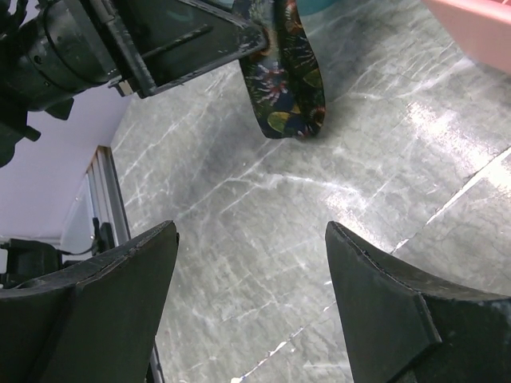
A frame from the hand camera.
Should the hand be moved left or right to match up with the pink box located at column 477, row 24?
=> Looks like right.
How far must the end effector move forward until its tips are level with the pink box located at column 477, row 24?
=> Close to 4.5 centimetres.
